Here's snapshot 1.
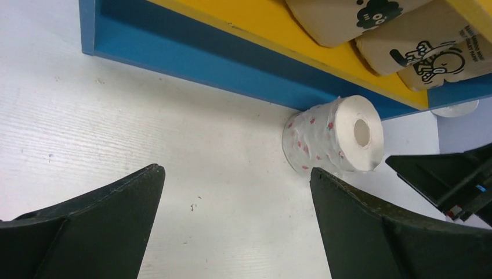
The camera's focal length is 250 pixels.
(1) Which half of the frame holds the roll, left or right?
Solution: Right
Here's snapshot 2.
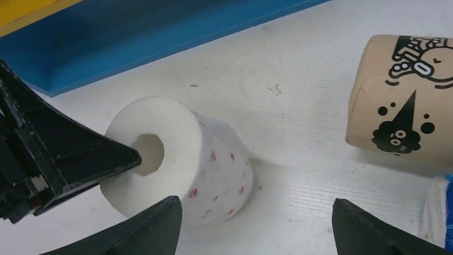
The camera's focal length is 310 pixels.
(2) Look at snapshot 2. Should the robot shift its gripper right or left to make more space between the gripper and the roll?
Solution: Left
